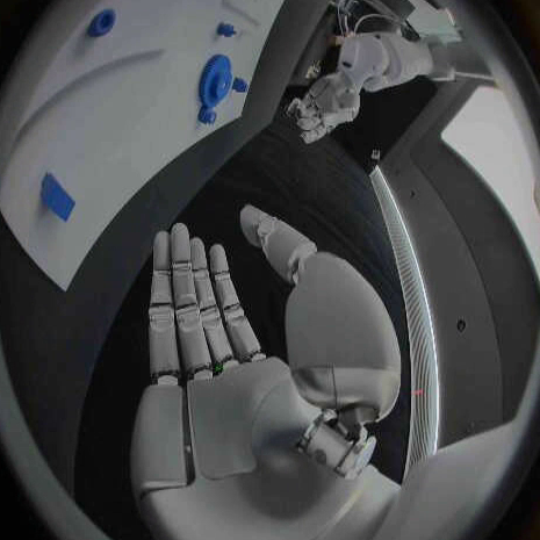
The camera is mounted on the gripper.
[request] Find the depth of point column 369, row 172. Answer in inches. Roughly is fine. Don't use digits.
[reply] Ninety-five inches
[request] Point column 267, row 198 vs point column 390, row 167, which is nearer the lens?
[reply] Point column 267, row 198
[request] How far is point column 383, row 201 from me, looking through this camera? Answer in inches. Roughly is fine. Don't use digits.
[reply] Seventy-six inches
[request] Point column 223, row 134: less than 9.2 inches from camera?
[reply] No
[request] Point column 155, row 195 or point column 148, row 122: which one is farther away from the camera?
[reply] Point column 155, row 195
